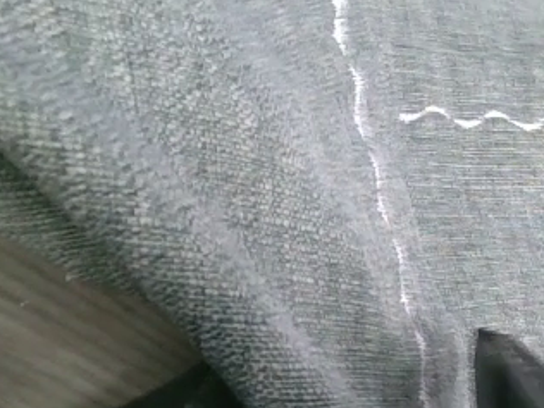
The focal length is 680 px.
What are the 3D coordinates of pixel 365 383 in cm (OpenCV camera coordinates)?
(2.0, 3.9, 14.2)

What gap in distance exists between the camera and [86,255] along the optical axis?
0.133m

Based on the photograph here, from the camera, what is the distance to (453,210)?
0.586 feet

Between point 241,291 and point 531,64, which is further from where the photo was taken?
point 531,64

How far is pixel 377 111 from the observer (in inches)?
7.04

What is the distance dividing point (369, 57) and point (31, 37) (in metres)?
0.098

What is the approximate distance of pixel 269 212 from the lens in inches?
5.11

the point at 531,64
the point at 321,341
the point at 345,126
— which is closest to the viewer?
the point at 321,341

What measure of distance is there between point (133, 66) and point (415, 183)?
0.089 metres

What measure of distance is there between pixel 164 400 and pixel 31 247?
1.94 inches

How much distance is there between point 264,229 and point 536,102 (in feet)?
0.386

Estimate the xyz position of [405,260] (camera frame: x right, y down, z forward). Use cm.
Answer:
(3.3, 1.4, 16.5)

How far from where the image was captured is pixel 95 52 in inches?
4.33

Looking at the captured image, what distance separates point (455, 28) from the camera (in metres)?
0.204

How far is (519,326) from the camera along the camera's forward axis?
0.584ft

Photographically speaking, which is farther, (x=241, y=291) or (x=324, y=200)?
(x=324, y=200)

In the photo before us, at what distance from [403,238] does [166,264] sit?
0.253 feet

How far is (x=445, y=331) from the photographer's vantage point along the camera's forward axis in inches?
6.47

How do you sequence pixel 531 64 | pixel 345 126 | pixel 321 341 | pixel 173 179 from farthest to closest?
pixel 531 64, pixel 345 126, pixel 321 341, pixel 173 179

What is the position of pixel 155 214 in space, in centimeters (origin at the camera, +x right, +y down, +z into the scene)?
(-1.7, 0.2, 10.7)

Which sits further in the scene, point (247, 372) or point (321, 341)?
point (321, 341)

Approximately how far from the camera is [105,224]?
0.349 ft

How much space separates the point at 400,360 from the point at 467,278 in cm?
3.7
